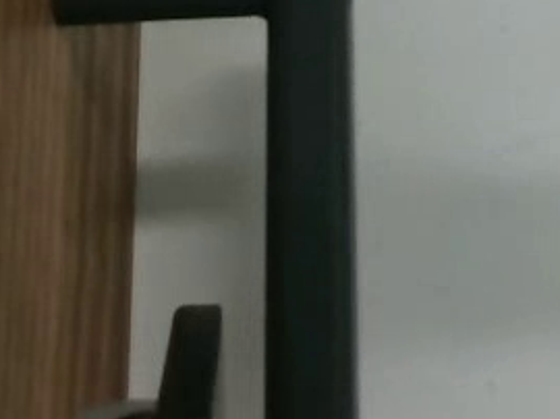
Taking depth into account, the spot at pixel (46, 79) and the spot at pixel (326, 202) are 6.0 cm apart.
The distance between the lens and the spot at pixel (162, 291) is 29.3 cm.
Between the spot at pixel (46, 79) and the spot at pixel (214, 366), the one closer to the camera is the spot at pixel (214, 366).
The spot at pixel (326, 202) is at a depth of 20.9 cm.
